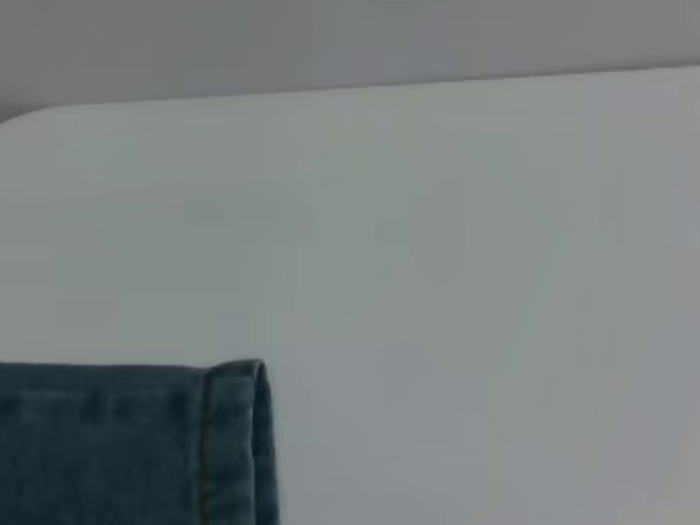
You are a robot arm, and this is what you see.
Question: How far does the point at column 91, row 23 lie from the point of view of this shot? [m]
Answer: Approx. 0.479 meters

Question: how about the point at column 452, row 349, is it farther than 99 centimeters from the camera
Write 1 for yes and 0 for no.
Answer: 0

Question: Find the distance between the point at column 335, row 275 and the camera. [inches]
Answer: Approx. 17.4 inches

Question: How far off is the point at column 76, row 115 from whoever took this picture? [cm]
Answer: Approx. 50.9 centimeters

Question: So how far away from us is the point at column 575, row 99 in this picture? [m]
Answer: Approx. 0.500 meters

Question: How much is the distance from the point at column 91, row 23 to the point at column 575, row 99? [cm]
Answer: Approx. 19.5 centimeters

